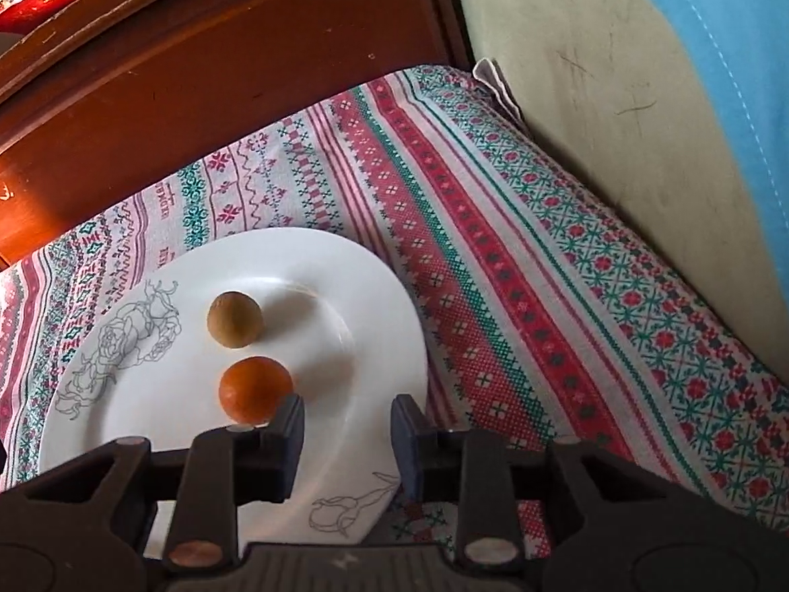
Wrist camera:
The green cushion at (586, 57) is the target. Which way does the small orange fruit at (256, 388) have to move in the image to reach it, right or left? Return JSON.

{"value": "right"}

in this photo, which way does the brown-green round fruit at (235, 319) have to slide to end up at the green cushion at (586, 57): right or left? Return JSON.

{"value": "right"}

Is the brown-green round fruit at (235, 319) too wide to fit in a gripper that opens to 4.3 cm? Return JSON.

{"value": false}

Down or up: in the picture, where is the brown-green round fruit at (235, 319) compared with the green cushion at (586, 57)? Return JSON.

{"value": "down"}

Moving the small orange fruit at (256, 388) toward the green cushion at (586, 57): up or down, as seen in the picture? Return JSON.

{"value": "up"}

